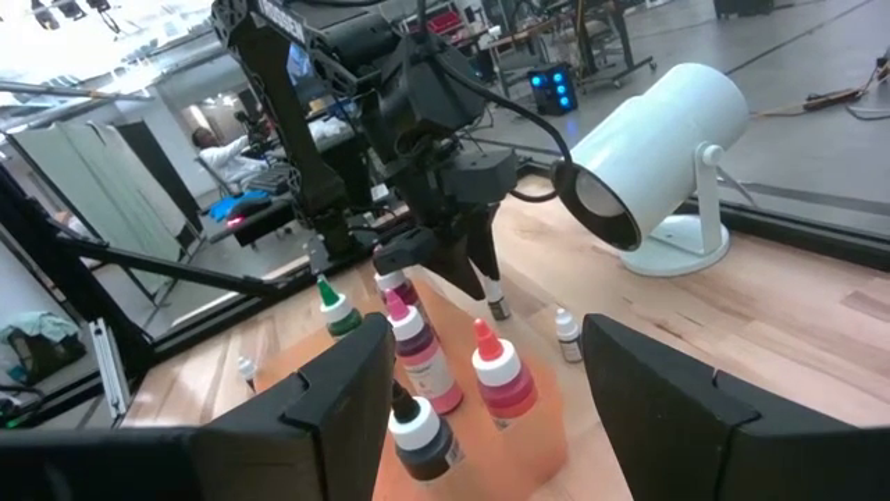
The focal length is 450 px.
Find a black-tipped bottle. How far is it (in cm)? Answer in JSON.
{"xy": [427, 450], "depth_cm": 25.2}
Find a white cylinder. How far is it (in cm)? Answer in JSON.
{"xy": [634, 153], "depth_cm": 37.4}
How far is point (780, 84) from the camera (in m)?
2.85
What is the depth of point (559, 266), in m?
0.52
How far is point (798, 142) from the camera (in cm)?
225.7
